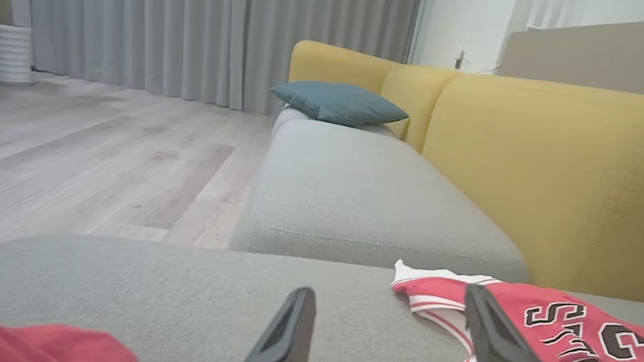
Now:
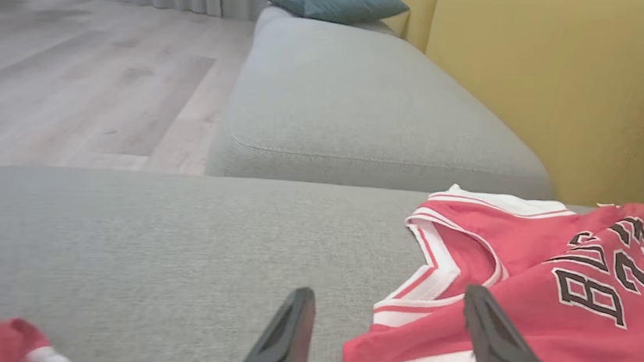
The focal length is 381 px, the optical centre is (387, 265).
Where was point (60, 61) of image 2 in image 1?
[95, 141]
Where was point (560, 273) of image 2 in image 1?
hidden
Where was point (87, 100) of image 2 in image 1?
[117, 177]
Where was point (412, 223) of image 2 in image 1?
[406, 296]
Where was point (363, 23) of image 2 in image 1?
[368, 126]
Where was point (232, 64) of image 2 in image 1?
[249, 152]
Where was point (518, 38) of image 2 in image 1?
[499, 148]
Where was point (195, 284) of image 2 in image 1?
[240, 333]
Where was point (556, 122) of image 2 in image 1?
[531, 218]
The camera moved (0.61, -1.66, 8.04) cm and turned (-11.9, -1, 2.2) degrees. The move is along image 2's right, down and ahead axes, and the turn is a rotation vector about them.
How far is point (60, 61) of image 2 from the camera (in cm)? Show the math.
Same point in image 1: (95, 141)
Lens distortion: too large to triangulate
Depth by eye ≈ 155.5 cm
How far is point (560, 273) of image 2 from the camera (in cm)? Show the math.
Same point in image 1: hidden, so can't triangulate
Depth by eye ≈ 25.3 cm
